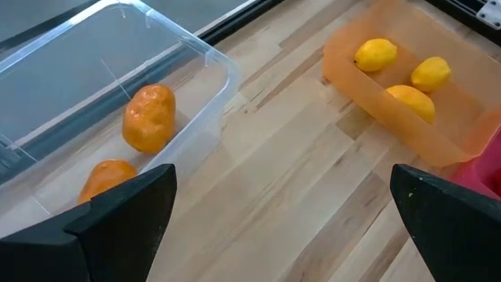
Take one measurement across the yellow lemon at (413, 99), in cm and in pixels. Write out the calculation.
True size ≈ 6.5 cm
Endpoints: (396, 86), (434, 114)
Size in pixels = √((434 - 396)² + (114 - 86)²) = 47 px
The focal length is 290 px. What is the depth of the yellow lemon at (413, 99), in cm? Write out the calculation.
Distance = focal length · true size / size in pixels = 290 · 6.5 / 47 = 40.1 cm
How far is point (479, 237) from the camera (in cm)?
7.0
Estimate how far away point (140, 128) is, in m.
0.35
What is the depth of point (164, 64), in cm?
44.7
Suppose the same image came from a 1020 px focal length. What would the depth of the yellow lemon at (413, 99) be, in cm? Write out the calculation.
Distance = focal length · true size / size in pixels = 1020 · 6.5 / 47 = 141.1 cm
